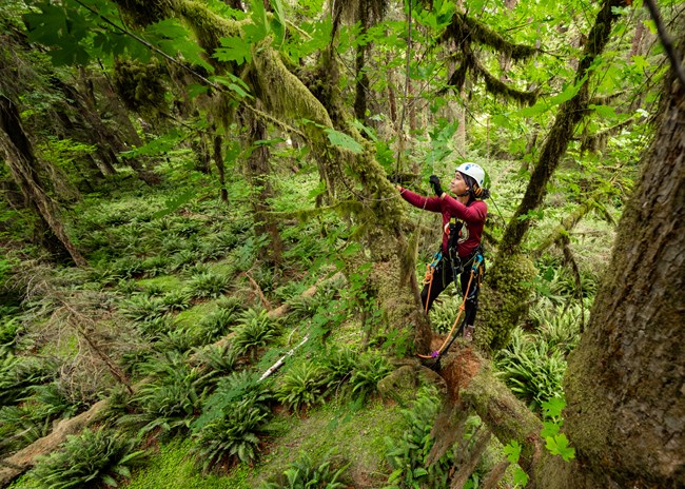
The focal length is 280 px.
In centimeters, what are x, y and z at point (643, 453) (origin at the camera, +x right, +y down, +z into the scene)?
(120, 84, 113)

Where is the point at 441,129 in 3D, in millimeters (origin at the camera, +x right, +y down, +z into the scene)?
(685, -802, 1976)

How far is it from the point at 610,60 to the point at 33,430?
34.5ft

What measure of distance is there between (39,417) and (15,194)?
10.5m

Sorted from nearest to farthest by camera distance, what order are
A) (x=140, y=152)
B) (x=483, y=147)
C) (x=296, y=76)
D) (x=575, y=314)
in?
(x=140, y=152) < (x=296, y=76) < (x=575, y=314) < (x=483, y=147)

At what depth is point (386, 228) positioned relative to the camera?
238 centimetres

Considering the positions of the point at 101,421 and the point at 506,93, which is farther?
the point at 101,421

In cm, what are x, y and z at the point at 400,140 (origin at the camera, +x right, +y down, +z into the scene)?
(40, -71, 194)

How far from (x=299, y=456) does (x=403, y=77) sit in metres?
9.80

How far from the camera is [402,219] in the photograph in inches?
92.8

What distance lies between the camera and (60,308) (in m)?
5.23

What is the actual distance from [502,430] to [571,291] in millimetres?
6909

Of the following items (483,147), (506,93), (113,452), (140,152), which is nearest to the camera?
(140,152)

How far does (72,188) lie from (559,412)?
1414 cm

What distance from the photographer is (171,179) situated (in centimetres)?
418

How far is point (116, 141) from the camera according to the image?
672 inches

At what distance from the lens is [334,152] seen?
2195 mm

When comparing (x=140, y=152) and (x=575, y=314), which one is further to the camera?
(x=575, y=314)

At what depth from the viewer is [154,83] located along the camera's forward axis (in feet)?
11.5

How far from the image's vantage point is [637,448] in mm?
1159

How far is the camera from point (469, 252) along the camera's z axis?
3.16 m

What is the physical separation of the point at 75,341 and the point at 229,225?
21.5ft
